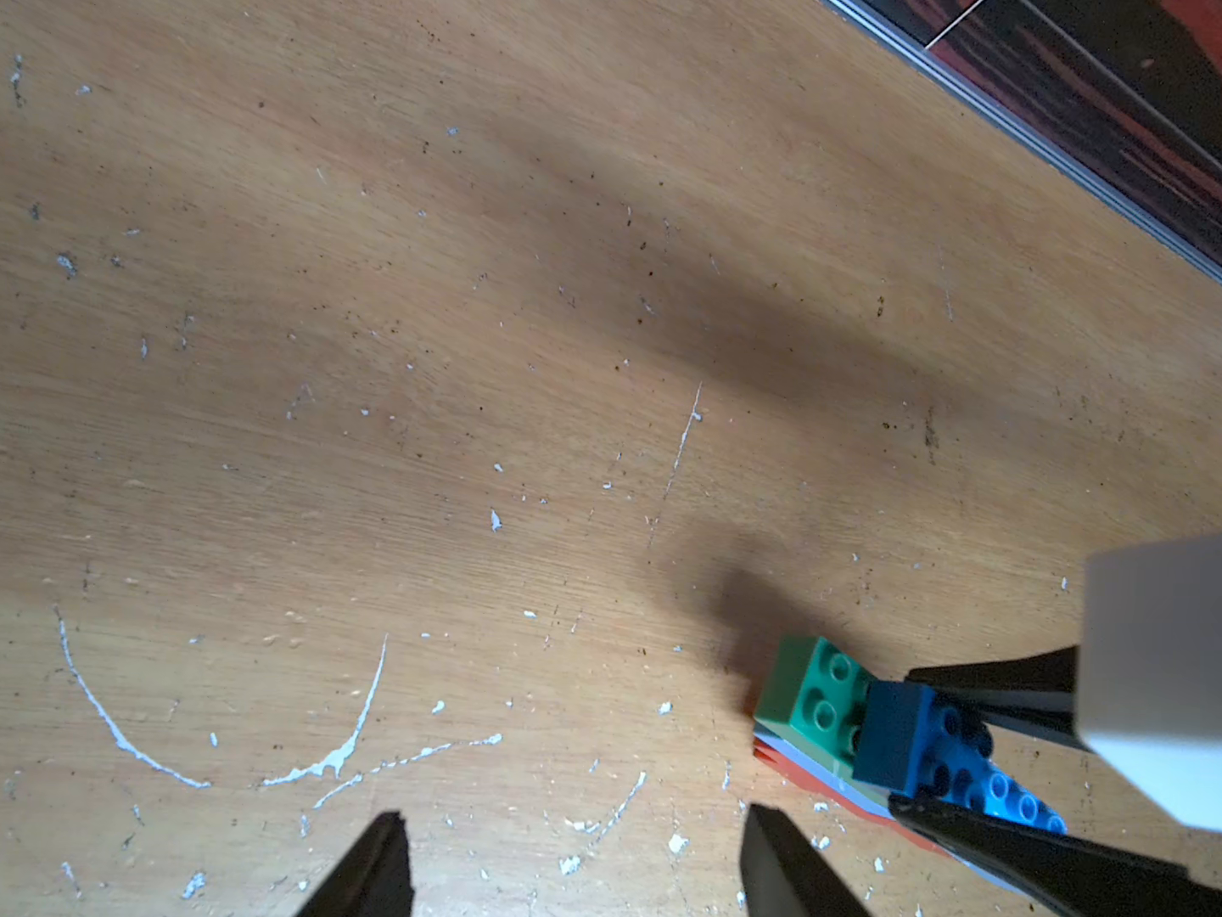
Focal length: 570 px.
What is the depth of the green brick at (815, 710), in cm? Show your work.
Actual size ≈ 3.6 cm
Edge pixels: (801, 749), (839, 650)
Apparent size = sqrt((839 - 801)^2 + (749 - 650)^2) = 106 px
Distance = focal length * actual size / apparent size = 570 * 3.6 / 106 = 19.4 cm
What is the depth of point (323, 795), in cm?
19.9
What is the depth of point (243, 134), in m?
0.218
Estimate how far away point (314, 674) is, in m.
0.202
